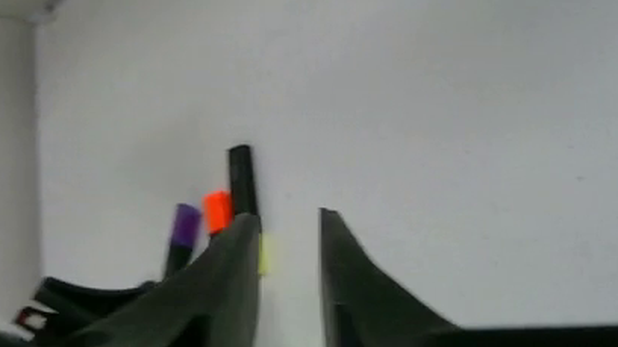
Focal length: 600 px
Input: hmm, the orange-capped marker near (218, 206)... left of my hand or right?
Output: Left
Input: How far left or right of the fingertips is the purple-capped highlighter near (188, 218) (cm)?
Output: 10.1 cm to the left
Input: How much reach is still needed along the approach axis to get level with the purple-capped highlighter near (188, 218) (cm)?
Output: About 21.0 cm
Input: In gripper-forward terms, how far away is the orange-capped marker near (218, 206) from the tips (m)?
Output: About 0.199 m
